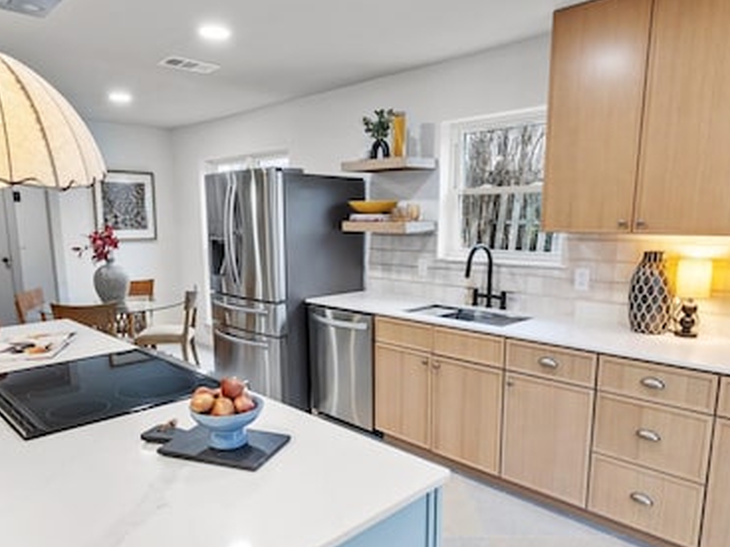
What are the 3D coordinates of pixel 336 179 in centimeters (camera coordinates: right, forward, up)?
(-21, 399, 65)

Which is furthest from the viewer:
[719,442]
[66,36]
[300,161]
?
[300,161]

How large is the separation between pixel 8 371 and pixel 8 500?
1117 mm

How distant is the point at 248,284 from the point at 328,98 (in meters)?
1.67

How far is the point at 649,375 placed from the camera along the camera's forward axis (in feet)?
7.55

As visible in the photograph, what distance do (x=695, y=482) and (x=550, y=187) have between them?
1525 mm

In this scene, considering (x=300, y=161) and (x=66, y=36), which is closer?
(x=66, y=36)

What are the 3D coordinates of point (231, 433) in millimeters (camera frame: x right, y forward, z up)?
(-325, 1297, -389)

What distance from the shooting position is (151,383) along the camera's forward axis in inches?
75.1

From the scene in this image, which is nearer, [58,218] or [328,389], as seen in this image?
[328,389]

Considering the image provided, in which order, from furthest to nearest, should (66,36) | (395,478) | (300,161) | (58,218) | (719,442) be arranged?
(58,218), (300,161), (66,36), (719,442), (395,478)

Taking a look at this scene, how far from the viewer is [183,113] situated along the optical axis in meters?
5.52

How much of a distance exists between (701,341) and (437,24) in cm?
205

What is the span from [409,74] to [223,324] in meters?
2.26

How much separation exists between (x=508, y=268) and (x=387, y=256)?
997 millimetres

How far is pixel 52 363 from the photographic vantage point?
218 centimetres

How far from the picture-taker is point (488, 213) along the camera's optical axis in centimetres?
359

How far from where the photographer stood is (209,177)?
423 cm

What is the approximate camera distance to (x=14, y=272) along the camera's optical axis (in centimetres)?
608

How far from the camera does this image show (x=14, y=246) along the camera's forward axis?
19.6ft

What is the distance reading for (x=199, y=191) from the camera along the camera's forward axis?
6.15 meters

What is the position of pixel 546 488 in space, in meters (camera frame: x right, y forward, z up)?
(0.90, 2.66, -1.08)

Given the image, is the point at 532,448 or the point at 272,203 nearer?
the point at 532,448
